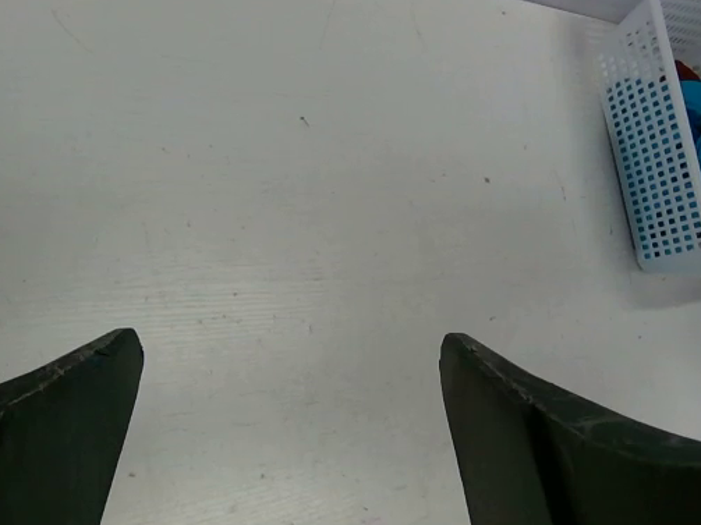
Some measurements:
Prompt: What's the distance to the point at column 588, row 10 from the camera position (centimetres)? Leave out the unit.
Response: 69.8

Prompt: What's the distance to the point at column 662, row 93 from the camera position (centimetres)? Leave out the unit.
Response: 59.8

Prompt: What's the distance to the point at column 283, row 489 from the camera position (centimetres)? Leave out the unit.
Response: 40.4

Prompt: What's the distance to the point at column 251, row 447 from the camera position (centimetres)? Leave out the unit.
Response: 39.8

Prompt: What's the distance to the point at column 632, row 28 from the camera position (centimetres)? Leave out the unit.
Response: 63.1

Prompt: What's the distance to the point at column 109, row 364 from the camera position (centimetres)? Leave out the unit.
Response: 12.5

